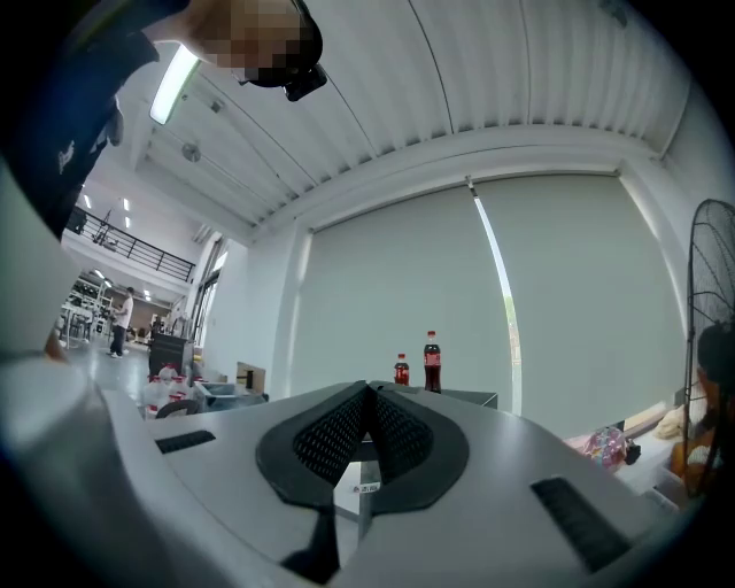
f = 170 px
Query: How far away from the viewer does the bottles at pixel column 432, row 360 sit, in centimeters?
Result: The camera sees the bottles at pixel column 432, row 360 at a depth of 56.8 cm.
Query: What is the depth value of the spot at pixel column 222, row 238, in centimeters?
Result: Looking through the camera, the spot at pixel column 222, row 238 is about 506.4 cm away.
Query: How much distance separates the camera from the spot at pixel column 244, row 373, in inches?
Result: The distance from the camera to the spot at pixel column 244, row 373 is 53.0 in.
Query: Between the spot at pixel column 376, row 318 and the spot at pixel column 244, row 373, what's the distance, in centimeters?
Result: The distance separating the spot at pixel column 376, row 318 and the spot at pixel column 244, row 373 is roughly 135.8 cm.
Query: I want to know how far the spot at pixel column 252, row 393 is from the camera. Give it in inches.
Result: Measured from the camera, the spot at pixel column 252, row 393 is 46.9 in away.
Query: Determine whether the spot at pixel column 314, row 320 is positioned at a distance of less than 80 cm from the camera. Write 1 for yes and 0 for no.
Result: 0
